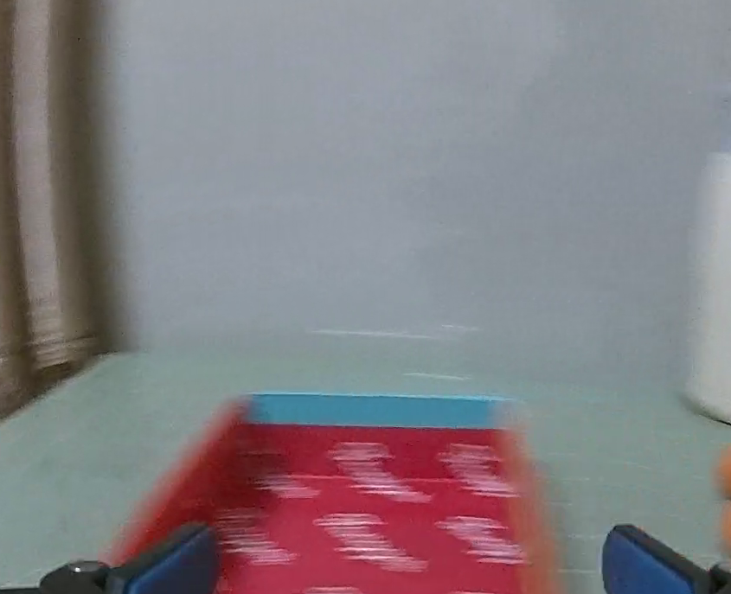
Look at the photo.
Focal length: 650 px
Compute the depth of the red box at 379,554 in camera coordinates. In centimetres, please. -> roughly 30.7cm
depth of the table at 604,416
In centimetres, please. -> roughly 46.8cm
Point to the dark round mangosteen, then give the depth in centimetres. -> I can't find the dark round mangosteen in this picture.
